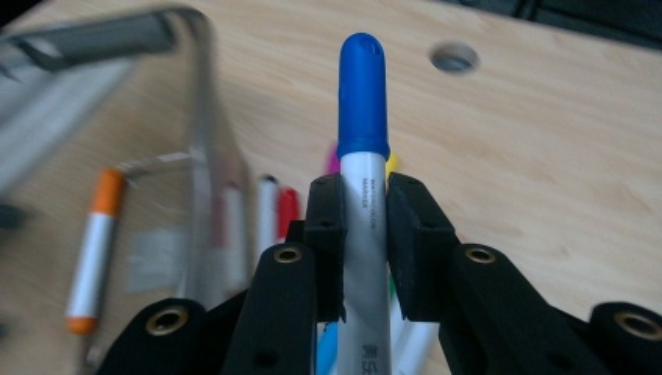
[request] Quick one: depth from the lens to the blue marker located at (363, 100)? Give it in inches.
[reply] It's roughly 4.7 inches from the lens.
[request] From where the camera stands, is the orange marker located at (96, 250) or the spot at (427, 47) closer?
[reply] Going with the orange marker located at (96, 250).
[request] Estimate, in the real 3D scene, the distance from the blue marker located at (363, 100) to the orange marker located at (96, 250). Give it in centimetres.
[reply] Looks like 25.1 centimetres.
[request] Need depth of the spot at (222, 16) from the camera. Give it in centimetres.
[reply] Maybe 42.7 centimetres.
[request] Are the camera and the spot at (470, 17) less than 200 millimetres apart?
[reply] No
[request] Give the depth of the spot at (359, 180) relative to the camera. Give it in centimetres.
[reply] Approximately 10.8 centimetres.
